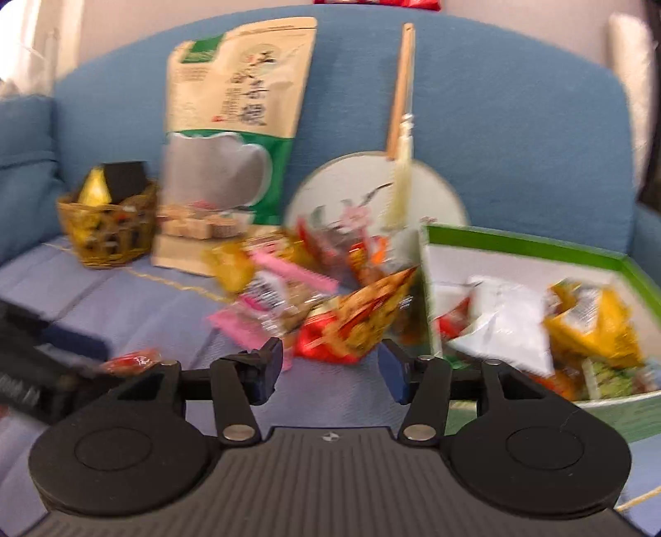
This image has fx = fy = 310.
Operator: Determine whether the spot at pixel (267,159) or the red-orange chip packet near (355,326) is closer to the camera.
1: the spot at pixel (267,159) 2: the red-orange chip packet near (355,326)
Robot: 2
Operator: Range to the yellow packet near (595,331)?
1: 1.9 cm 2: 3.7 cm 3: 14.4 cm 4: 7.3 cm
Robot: 3
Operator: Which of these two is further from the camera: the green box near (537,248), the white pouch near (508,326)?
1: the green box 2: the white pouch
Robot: 1
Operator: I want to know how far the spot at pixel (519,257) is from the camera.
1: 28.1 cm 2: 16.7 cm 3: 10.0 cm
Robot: 1
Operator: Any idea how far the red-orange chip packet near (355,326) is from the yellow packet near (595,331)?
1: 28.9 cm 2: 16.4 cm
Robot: 2
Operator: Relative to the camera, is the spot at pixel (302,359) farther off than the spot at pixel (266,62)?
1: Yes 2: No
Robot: 2
